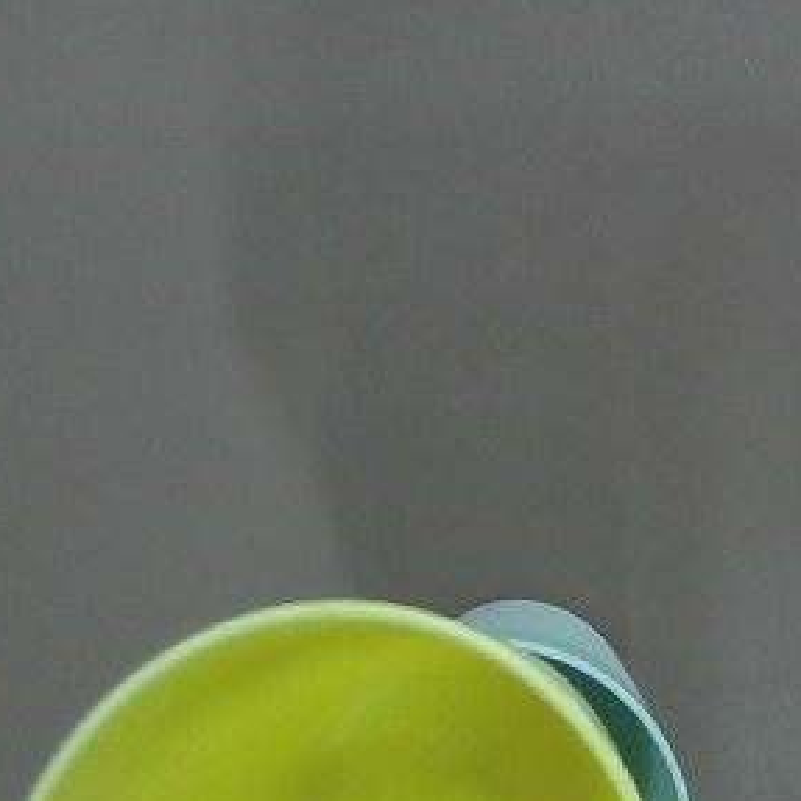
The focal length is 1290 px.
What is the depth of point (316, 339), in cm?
34.6
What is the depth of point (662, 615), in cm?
33.7
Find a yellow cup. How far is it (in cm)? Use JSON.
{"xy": [311, 743], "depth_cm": 21.8}
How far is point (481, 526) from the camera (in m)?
0.341
